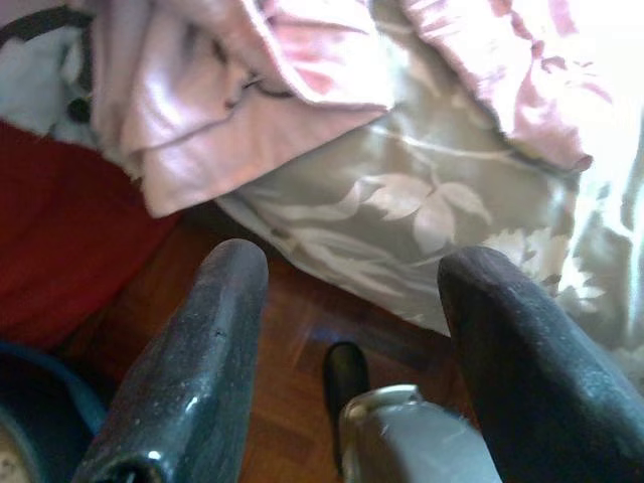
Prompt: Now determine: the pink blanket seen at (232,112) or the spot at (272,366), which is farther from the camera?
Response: The spot at (272,366) is more distant.

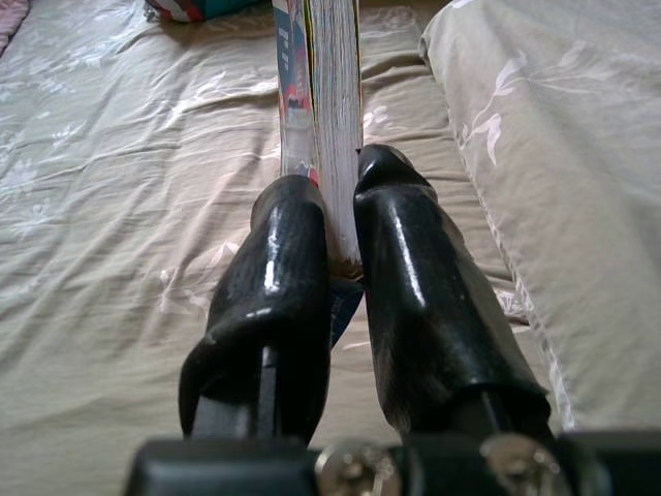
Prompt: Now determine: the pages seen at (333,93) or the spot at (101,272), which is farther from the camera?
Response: The spot at (101,272) is more distant.

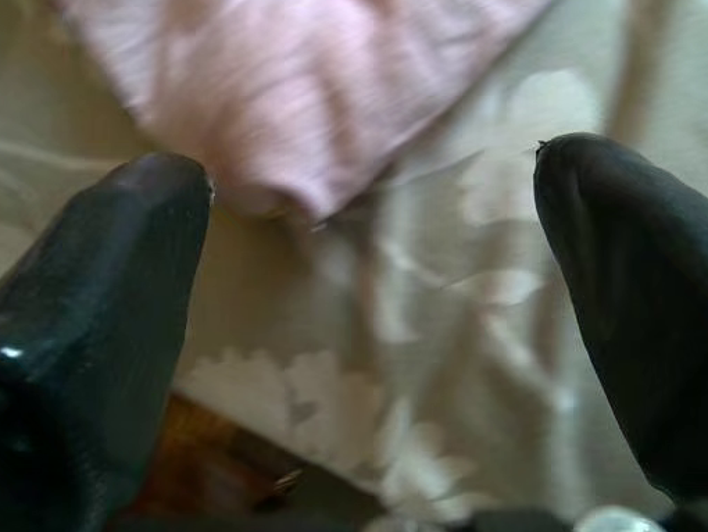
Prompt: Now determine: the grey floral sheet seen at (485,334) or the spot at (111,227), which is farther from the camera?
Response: The grey floral sheet seen at (485,334) is more distant.

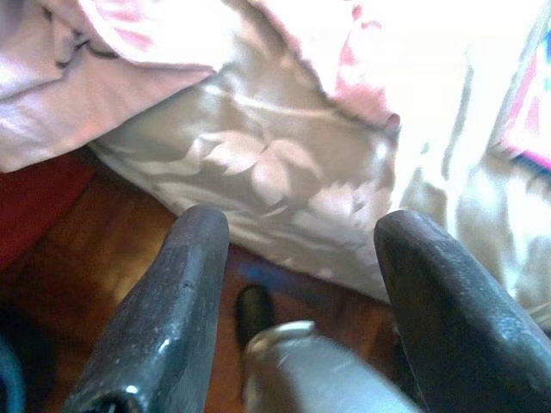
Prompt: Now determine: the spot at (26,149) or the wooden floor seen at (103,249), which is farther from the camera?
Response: The wooden floor seen at (103,249) is more distant.

